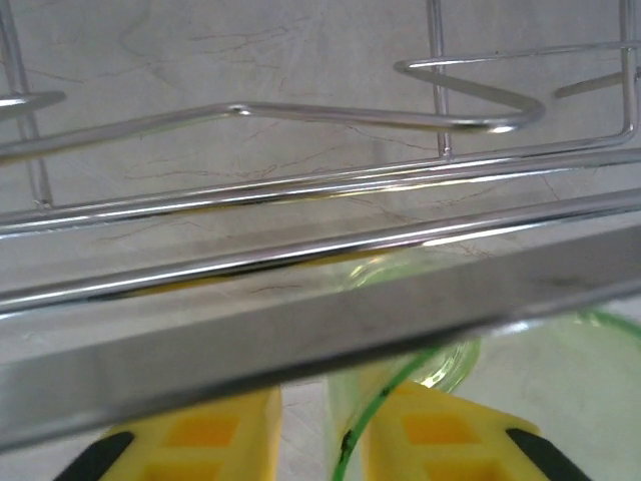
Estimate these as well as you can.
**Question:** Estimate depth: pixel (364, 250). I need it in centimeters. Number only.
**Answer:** 14.0

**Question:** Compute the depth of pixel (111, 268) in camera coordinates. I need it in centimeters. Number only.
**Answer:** 12.9

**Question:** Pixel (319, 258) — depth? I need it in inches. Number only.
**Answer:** 5.4

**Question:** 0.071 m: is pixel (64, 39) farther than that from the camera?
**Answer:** Yes.

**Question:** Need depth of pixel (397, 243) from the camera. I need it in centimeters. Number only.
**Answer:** 14.2

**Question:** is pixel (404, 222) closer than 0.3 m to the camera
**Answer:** Yes.

